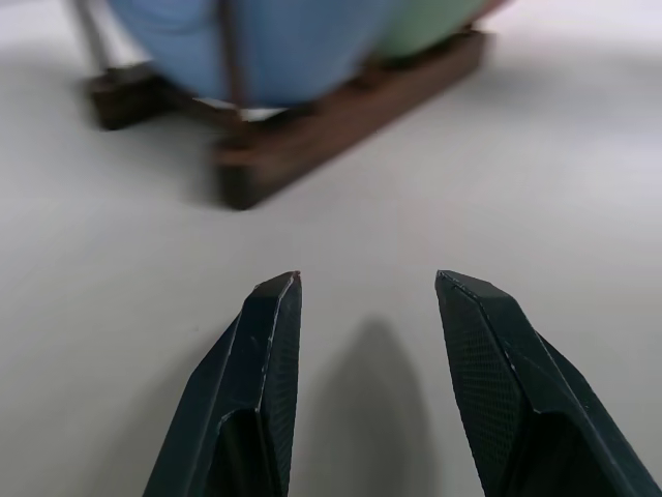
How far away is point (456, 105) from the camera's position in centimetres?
23.3

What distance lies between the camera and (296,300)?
4.20 inches

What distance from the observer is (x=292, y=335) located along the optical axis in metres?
0.10

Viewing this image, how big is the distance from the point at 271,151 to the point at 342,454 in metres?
0.10

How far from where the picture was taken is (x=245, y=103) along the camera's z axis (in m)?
0.14

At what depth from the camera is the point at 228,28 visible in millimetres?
117

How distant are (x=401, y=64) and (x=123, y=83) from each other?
13.4cm

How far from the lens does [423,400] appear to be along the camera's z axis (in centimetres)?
10.5

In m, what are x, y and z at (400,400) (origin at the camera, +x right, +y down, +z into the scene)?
(0.018, 0.039, 0.104)

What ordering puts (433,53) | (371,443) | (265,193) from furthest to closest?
(433,53), (265,193), (371,443)

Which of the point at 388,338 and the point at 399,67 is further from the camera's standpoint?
the point at 399,67

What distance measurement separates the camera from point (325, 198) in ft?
0.57

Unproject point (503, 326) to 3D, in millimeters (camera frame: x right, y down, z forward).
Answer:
(31, 14, 72)

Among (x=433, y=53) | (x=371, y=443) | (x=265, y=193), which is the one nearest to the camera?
(x=371, y=443)

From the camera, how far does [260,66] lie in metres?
0.13

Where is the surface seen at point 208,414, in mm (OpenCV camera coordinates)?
(-19, 25, 61)

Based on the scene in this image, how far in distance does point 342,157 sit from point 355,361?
110 mm

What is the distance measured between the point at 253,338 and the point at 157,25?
0.12 meters

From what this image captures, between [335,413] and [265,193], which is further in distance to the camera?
[265,193]

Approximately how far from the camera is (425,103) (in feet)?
0.74

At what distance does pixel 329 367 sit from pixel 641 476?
0.235 feet

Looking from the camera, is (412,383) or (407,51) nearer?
(412,383)

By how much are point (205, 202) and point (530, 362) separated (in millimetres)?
138
